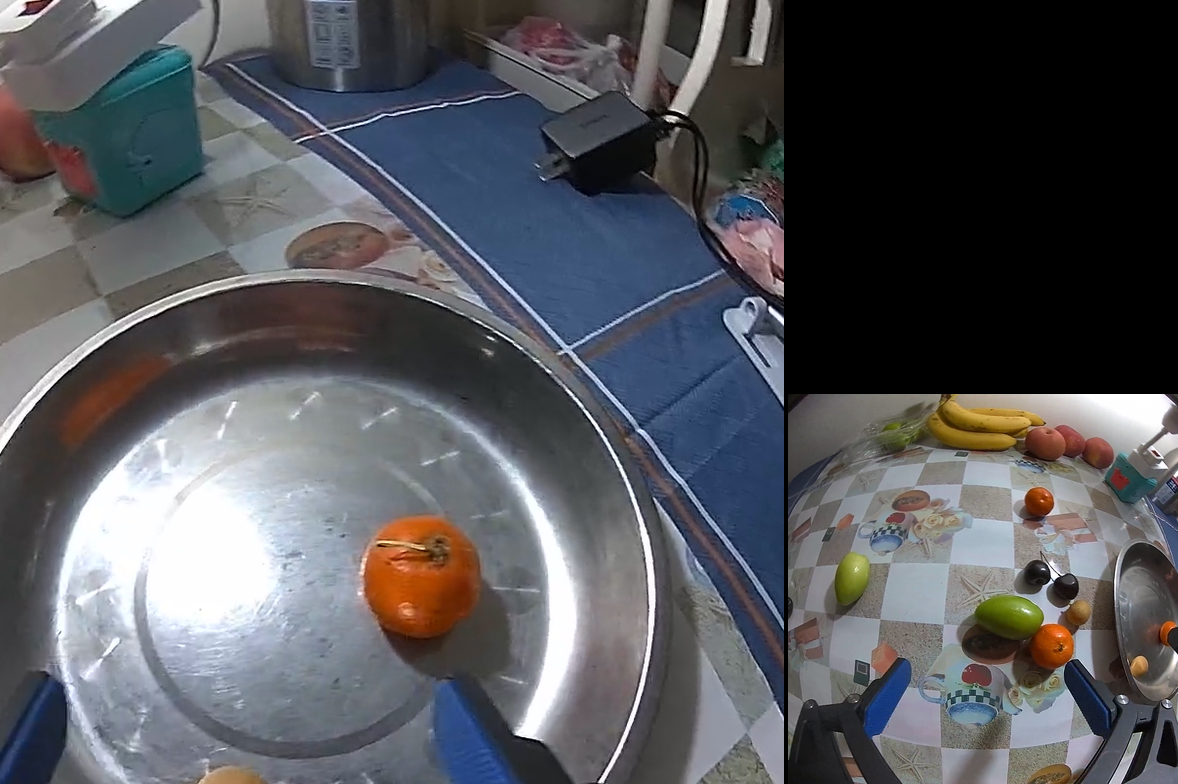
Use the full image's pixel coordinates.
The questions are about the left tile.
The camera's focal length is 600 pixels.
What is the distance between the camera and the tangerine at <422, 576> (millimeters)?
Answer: The camera is 165 millimeters from the tangerine at <422, 576>.
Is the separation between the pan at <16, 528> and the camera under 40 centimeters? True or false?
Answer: True
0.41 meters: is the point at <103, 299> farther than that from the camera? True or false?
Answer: False
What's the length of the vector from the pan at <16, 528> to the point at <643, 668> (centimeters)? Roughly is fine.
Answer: My estimate is 21 centimeters.
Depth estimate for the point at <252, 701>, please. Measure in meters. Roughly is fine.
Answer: Estimated at 0.17 meters.
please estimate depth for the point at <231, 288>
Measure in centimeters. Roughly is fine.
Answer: It's 23 centimeters away.
